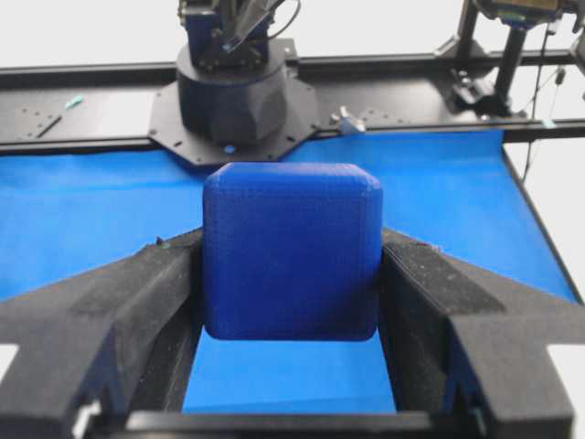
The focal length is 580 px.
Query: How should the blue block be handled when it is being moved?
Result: It should be held by its opposite sides with steady, even pressure.
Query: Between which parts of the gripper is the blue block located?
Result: Fingers
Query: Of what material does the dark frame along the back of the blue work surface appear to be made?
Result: Metal
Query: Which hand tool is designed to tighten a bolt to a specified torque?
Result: A torque wrench
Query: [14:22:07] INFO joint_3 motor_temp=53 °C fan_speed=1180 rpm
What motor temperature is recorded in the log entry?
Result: 53 °C
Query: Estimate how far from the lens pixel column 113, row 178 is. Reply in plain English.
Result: Around 63.0 centimetres.
